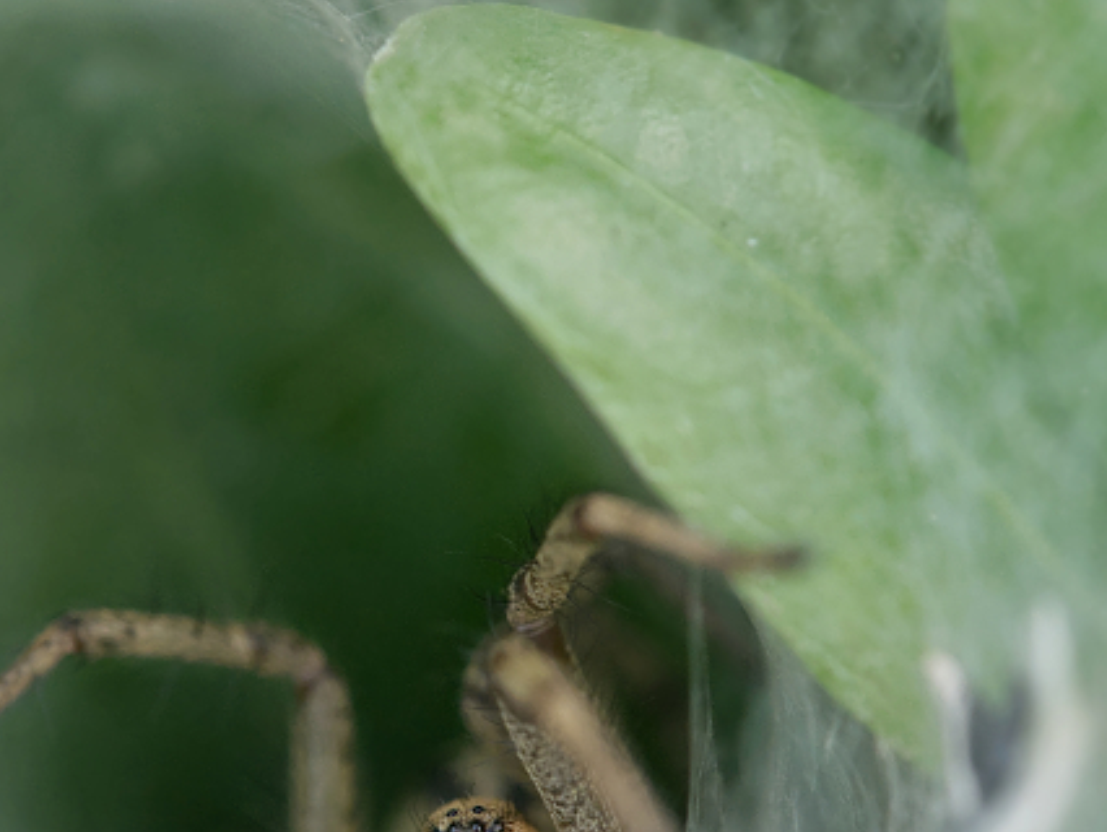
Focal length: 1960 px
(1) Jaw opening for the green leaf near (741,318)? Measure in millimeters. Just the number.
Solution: 11
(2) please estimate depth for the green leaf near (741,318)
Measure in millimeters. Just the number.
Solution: 49
